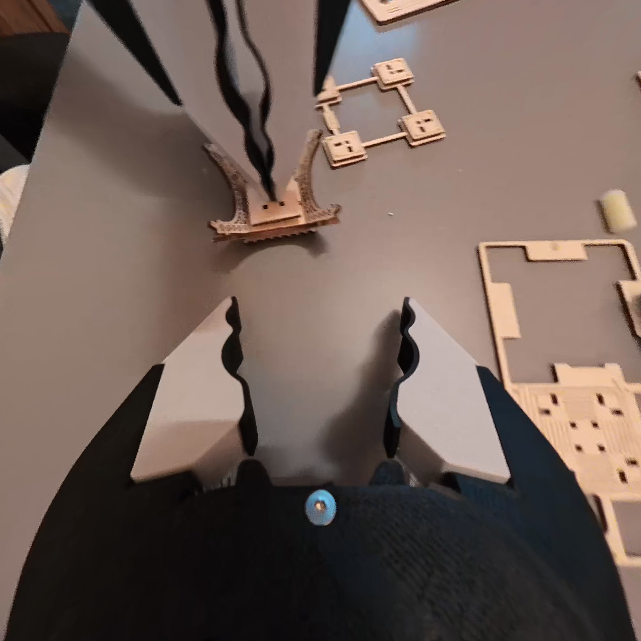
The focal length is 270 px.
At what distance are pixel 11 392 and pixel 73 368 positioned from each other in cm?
3.5

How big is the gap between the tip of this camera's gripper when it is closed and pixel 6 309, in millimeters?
197

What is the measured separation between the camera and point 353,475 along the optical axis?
13.6 cm

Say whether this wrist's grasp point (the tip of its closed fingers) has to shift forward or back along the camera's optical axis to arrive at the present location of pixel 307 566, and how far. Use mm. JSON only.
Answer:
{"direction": "back", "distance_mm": 110}

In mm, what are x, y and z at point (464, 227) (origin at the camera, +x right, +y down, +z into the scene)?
(94, -61, 174)

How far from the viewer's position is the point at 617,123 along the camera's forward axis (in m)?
0.19

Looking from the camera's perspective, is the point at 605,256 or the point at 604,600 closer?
the point at 604,600

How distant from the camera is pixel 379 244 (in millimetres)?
173

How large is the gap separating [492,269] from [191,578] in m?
0.19

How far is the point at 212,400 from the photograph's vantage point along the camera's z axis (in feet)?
0.24

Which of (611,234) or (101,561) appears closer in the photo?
(101,561)

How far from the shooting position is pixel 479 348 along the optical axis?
152 millimetres

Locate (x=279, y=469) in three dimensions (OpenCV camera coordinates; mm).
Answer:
(-21, 77, 138)

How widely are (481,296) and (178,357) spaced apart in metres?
0.16

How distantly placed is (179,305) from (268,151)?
103 mm

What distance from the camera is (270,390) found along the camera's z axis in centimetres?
15.0

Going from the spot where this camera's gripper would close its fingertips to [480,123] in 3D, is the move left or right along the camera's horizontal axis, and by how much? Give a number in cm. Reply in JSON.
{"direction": "right", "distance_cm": 11.8}

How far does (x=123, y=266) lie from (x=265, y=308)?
0.325 feet

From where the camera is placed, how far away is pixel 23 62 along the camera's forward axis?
27.2cm

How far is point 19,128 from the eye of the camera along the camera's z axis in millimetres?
295

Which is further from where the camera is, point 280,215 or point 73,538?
point 280,215

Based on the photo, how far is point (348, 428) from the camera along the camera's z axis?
5.62 inches

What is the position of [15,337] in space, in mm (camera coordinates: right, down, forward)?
(-185, 10, 163)

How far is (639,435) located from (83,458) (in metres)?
0.23

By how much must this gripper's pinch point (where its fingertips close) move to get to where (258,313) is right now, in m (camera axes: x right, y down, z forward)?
(-0.037, 0.010, 0.010)

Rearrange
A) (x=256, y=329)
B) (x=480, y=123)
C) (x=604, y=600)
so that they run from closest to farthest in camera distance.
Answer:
(x=604, y=600)
(x=256, y=329)
(x=480, y=123)

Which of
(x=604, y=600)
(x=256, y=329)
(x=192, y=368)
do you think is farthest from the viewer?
(x=256, y=329)
